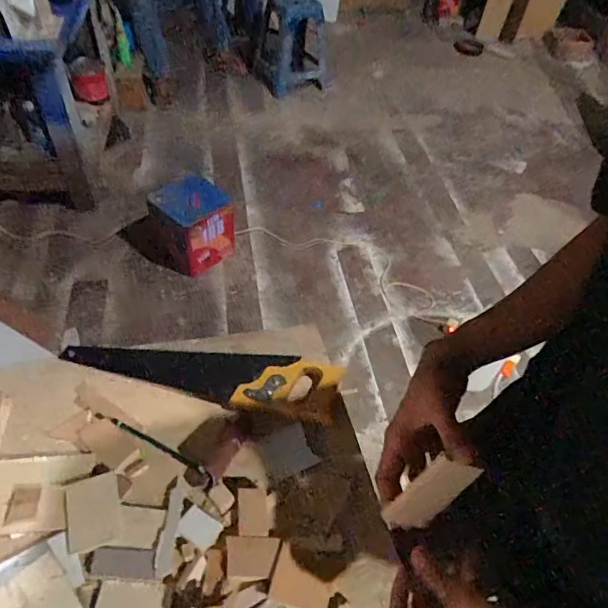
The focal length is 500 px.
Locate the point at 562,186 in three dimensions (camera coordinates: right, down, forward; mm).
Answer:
(1225, -556, 2377)

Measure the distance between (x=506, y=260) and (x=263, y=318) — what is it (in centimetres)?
103.3

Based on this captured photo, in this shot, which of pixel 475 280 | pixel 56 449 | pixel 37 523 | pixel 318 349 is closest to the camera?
pixel 37 523

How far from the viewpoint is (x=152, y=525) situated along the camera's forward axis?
58.2cm

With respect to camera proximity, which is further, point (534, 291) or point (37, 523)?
point (37, 523)

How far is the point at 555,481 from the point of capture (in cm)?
44.0

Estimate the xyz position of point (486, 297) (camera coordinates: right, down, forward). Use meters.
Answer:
(0.707, -0.025, 1.948)

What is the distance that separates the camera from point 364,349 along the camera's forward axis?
1735 mm

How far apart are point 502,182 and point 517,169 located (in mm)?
169

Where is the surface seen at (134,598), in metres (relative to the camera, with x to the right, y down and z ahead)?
(-0.180, 0.312, 0.532)

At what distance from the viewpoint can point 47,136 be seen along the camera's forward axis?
2270mm

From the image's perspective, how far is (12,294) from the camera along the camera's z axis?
1.833 meters

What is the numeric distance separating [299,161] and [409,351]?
47.51 inches

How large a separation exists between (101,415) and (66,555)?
0.579 feet

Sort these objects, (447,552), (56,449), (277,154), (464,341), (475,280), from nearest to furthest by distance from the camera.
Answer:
(447,552), (464,341), (56,449), (475,280), (277,154)

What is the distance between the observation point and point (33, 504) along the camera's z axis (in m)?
0.583

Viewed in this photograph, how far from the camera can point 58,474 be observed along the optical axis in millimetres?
617

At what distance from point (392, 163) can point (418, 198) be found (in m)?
0.518

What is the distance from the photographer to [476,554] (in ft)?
1.418

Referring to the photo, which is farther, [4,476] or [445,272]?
[445,272]

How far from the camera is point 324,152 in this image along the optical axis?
8.291 feet

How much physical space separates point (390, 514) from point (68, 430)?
432 mm
